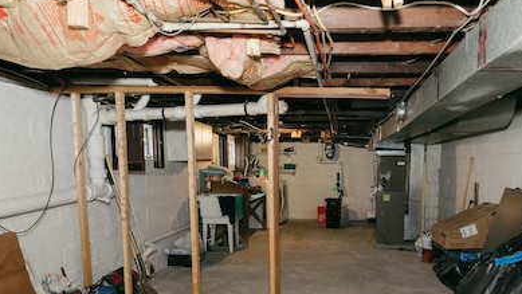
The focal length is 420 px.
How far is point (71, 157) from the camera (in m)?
2.93
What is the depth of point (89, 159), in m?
3.03
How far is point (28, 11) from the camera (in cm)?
157.7
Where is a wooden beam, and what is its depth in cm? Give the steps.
Location: (238, 91)
Edge pixels: (58, 89), (391, 91)
Apparent size = √((391 − 58)² + (91 − 89)²) = 333 px
True size ≈ 207.8 cm
Depth = focal length × true size ÷ apparent size = 420 × 207.8 ÷ 333 = 262.1 cm
